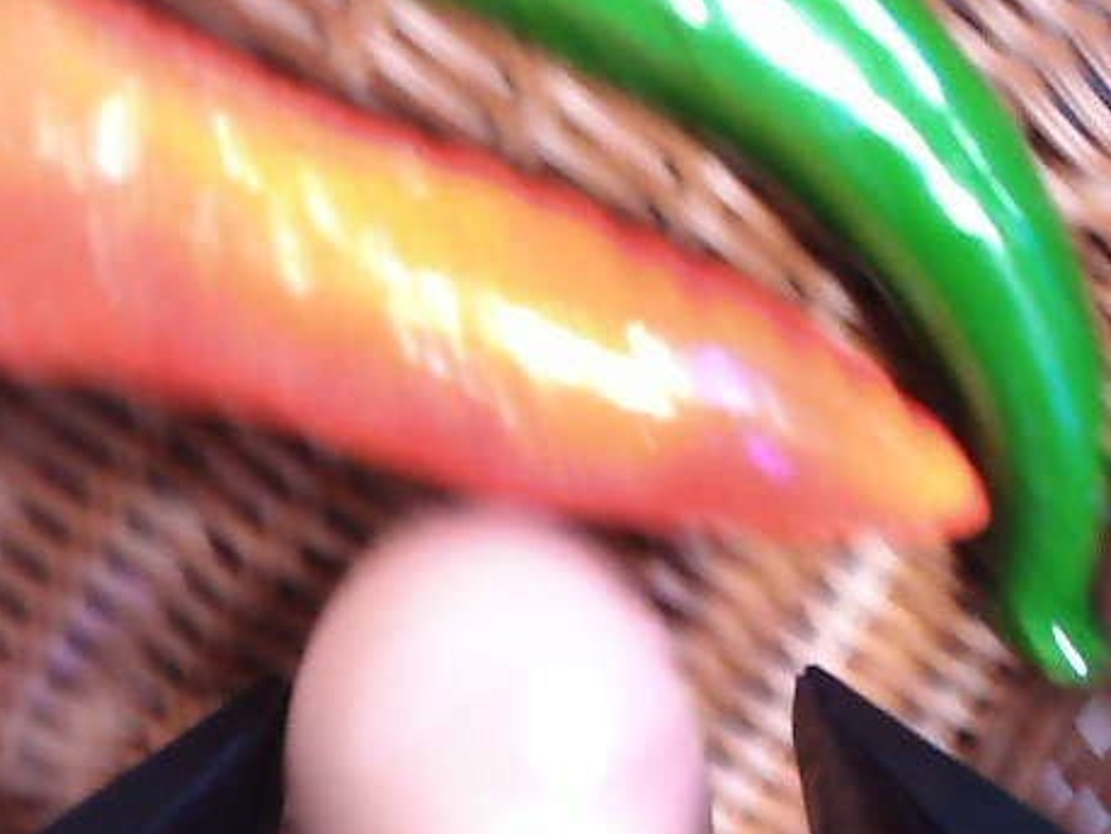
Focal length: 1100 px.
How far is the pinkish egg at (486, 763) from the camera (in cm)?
10.6
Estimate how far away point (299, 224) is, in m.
0.098
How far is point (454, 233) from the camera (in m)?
0.104
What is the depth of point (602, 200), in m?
0.126
